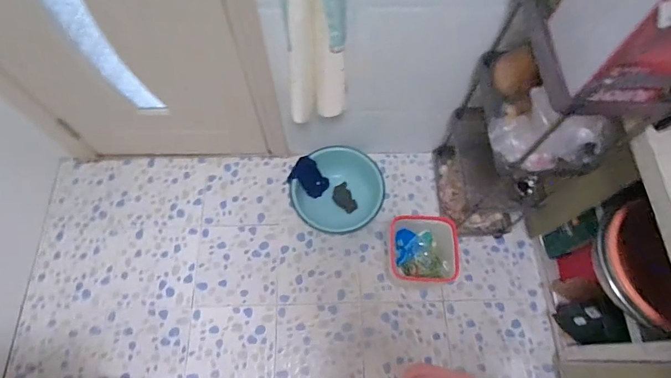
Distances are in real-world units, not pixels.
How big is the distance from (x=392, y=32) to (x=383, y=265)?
832 mm

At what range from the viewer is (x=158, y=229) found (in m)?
1.536

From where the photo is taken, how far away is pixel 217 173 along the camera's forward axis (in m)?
1.621

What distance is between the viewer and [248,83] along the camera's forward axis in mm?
1247

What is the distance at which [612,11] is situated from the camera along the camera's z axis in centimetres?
62.5

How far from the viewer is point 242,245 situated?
151.7cm

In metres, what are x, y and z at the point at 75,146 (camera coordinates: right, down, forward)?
(-1.009, -0.164, 1.554)

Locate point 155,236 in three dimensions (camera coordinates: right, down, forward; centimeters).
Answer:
(-68.6, 18.2, 152.7)

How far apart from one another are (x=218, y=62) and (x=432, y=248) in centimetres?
90.4

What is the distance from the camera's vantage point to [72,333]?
140.1cm

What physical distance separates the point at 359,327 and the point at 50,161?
1.403 meters

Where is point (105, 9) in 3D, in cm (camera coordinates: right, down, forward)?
(-56.8, -44.4, 99.1)

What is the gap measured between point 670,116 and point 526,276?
0.822 m

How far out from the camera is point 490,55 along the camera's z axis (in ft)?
3.646

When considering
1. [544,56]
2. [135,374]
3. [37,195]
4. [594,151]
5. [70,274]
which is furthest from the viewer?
[37,195]

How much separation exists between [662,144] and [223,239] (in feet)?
4.337

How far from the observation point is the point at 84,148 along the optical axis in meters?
1.578

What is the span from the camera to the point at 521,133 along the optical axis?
90.7cm

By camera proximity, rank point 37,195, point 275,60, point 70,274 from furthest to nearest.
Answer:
point 37,195 > point 70,274 > point 275,60

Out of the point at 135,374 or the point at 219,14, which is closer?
the point at 219,14

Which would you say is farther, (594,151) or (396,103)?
(396,103)

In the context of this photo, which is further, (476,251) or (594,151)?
(476,251)

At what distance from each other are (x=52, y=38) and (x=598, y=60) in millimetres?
1486
